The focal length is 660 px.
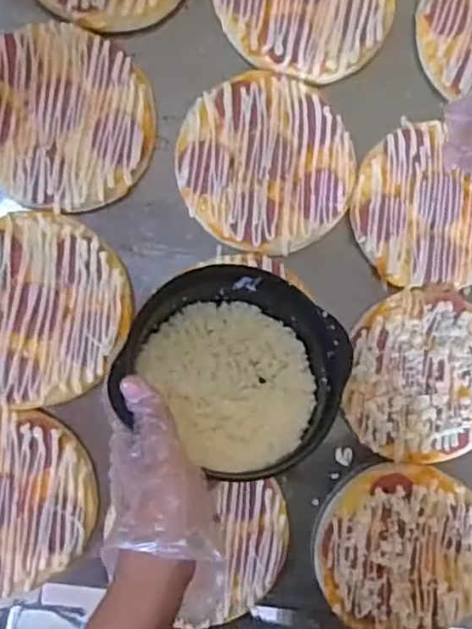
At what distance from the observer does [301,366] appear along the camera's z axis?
0.484 metres

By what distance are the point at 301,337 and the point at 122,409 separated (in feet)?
0.487

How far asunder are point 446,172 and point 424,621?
15.27 inches

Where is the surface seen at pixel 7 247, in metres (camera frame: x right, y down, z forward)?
(-0.180, -0.051, 0.543)

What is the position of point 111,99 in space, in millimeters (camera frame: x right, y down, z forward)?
(-99, -173, 556)

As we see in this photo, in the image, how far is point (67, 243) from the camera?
54.9 cm

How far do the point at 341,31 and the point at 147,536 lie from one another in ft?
1.457

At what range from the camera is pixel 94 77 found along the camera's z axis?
556mm

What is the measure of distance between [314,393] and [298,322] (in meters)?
0.052

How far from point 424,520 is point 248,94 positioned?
0.393 m

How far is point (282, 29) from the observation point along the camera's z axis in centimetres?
57.1

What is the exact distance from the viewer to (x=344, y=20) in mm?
576

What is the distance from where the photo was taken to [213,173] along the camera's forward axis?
1.832 feet

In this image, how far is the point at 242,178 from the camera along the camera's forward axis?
56.1 cm

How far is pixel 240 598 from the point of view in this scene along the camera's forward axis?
0.536m

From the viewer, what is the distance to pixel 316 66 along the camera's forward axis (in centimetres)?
57.5

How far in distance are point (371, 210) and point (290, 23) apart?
17.2 centimetres

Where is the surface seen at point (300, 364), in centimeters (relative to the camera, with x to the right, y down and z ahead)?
(4.9, 3.8, 48.5)
